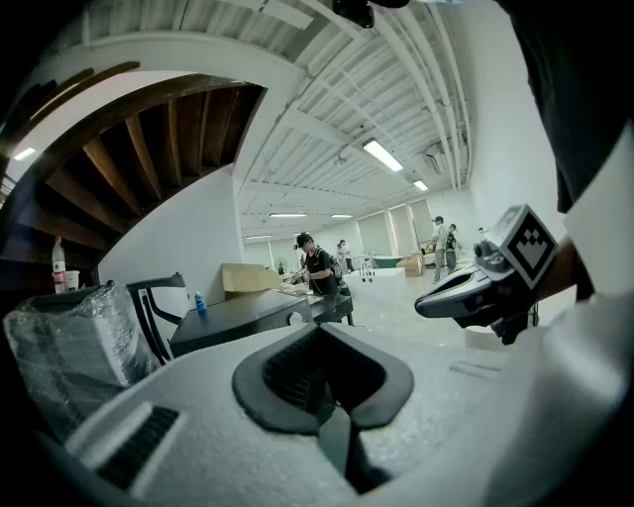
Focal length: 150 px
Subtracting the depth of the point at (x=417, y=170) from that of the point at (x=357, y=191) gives 3.5 feet.
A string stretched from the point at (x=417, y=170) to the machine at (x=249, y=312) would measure 14.9 feet.
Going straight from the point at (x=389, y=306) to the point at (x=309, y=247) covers 7.1 feet.
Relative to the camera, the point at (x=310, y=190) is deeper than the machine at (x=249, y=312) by 10.1 feet.
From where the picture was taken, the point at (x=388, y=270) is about 11.3 feet away.
